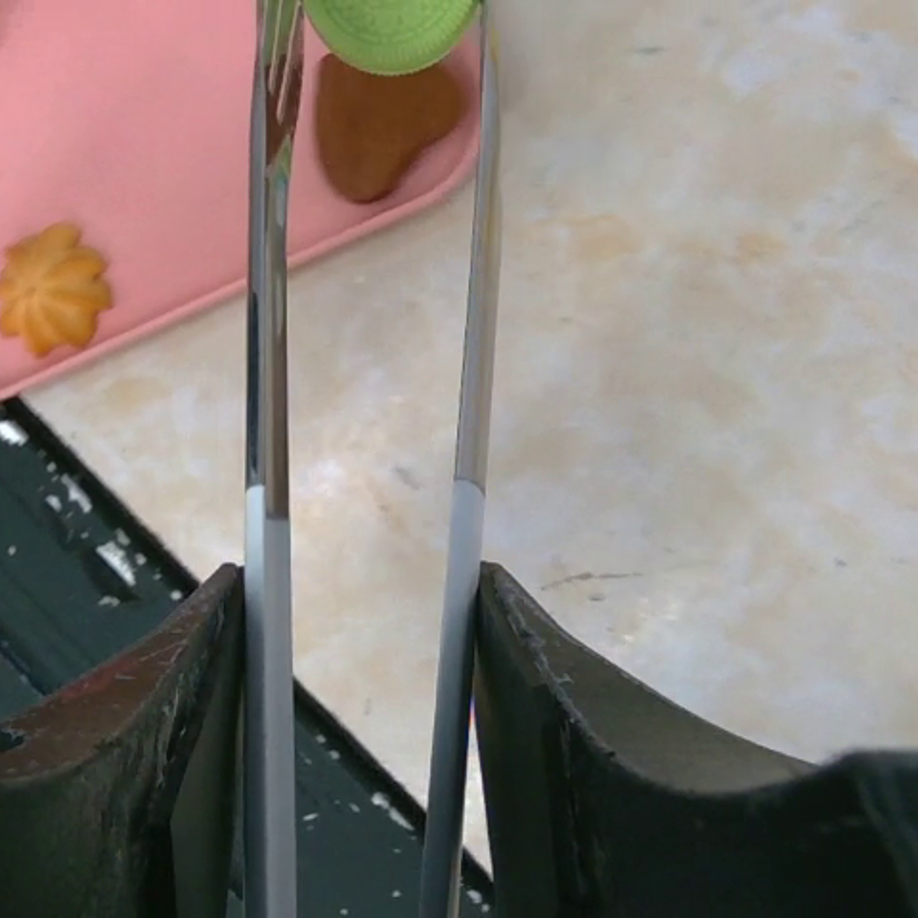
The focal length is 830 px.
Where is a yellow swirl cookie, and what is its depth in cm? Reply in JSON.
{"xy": [52, 291], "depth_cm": 27.8}
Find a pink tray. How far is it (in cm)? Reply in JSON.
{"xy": [64, 115], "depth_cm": 28.4}
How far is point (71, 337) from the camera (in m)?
0.282
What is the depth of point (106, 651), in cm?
29.3
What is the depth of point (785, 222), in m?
0.261
